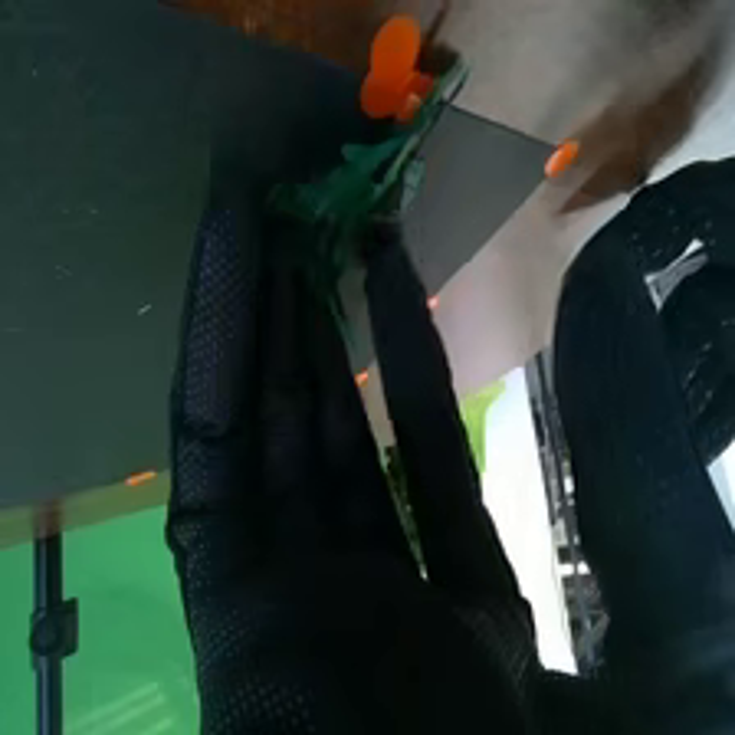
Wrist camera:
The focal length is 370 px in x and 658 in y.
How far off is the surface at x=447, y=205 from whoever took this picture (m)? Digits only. 0.165
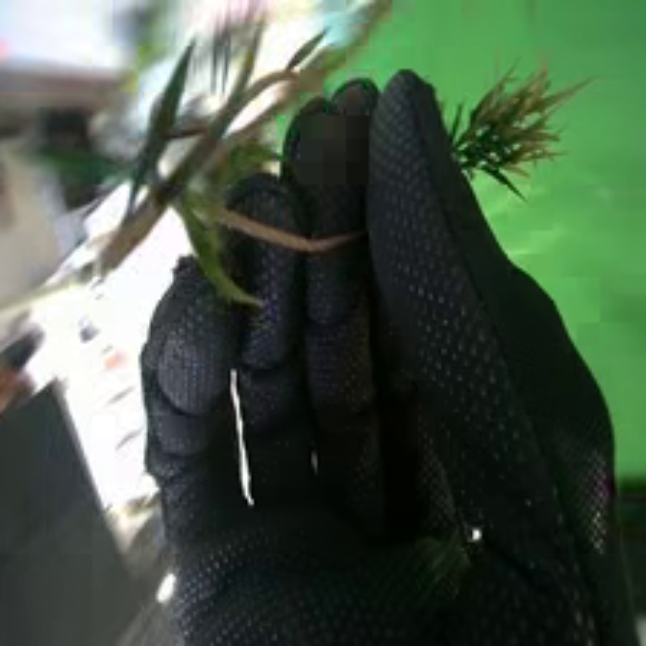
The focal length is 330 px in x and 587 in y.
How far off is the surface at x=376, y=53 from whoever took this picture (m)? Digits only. 1.198
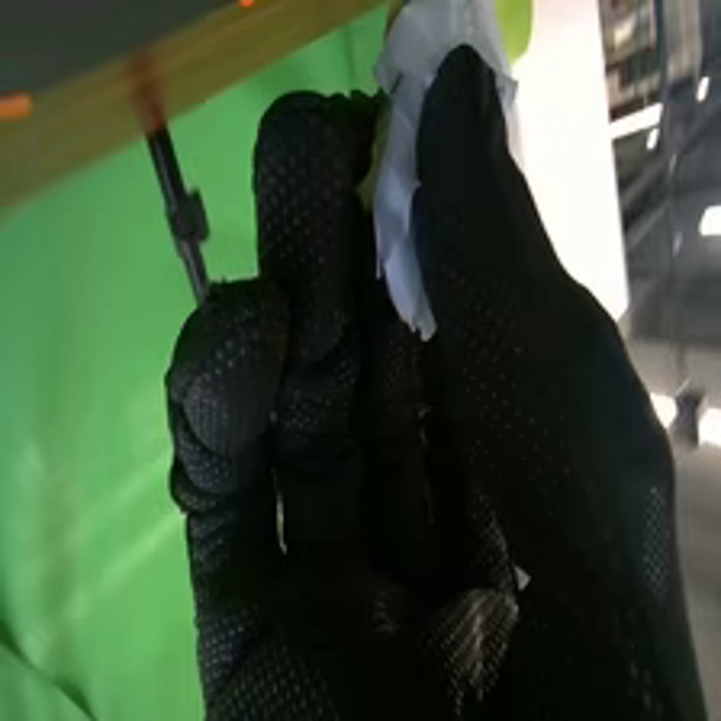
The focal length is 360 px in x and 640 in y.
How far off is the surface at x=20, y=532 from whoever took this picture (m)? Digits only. 1.022
